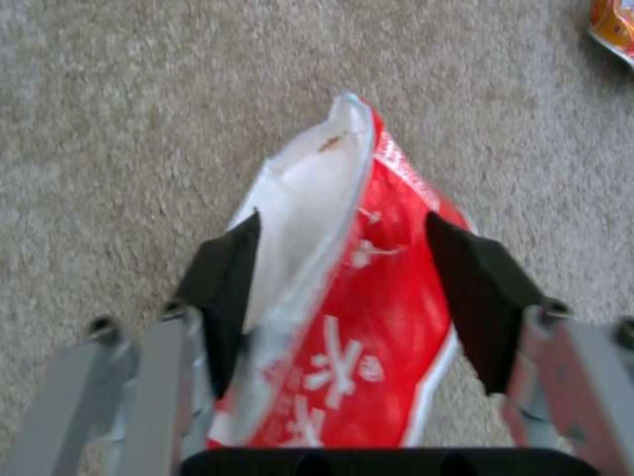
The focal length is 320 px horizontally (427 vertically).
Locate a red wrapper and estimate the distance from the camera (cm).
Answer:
(369, 318), 12.6 cm

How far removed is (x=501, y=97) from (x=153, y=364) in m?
0.22

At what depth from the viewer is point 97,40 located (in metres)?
0.15

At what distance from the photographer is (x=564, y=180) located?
0.667ft

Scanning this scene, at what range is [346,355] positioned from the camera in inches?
4.82

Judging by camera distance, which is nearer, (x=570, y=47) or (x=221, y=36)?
(x=221, y=36)

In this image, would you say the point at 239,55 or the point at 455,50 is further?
the point at 455,50

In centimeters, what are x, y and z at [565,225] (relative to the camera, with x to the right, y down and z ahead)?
(15.6, -0.6, 19.8)

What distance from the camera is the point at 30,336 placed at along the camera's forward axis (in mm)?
124

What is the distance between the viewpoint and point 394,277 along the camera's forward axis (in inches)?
5.10

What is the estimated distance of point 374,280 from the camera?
0.13m

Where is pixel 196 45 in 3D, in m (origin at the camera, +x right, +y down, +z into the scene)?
(-0.061, -0.073, 0.160)

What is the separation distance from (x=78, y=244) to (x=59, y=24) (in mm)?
79

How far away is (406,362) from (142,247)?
0.12m

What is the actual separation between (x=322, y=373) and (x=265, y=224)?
5.2 centimetres

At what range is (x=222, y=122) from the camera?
15.7 centimetres

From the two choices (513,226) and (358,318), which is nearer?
(358,318)

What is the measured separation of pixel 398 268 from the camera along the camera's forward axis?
0.427 ft
